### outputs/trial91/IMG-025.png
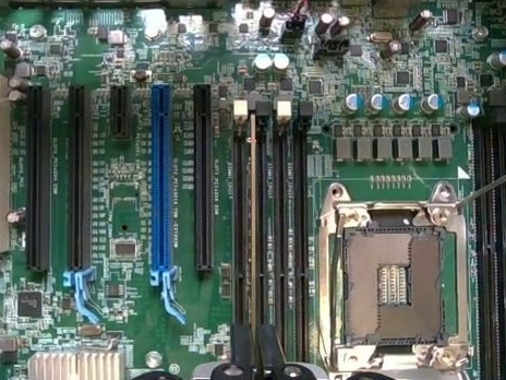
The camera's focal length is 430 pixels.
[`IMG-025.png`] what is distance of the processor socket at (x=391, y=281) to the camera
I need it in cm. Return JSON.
{"result_cm": 22.5}
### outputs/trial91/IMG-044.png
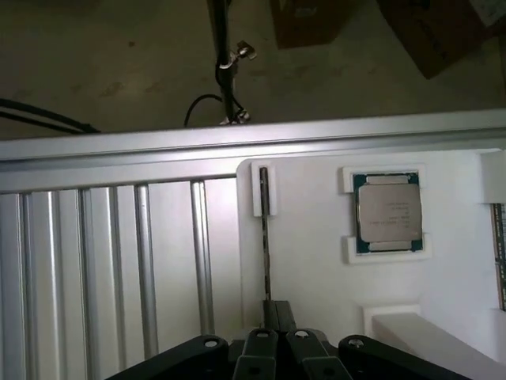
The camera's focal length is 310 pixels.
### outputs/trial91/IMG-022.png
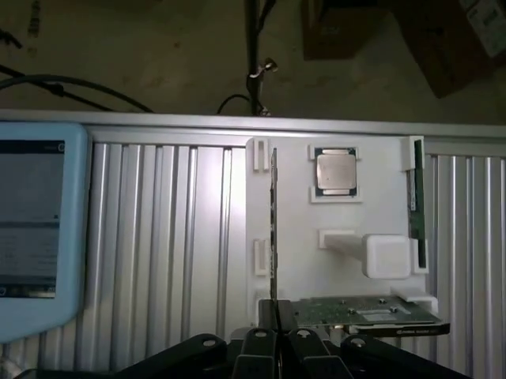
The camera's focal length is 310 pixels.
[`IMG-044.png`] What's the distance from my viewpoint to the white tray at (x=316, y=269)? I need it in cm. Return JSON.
{"result_cm": 21.0}
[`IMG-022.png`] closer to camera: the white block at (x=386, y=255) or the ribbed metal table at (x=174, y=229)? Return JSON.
{"result": "white block"}
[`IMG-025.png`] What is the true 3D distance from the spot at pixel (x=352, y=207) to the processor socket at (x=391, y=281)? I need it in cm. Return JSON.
{"result_cm": 4.3}
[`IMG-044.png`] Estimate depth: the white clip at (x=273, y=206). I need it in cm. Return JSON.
{"result_cm": 19.1}
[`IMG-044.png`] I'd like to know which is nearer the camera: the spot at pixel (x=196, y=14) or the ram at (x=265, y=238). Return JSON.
{"result": "ram at (x=265, y=238)"}
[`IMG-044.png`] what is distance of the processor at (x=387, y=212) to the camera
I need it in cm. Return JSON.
{"result_cm": 20.3}
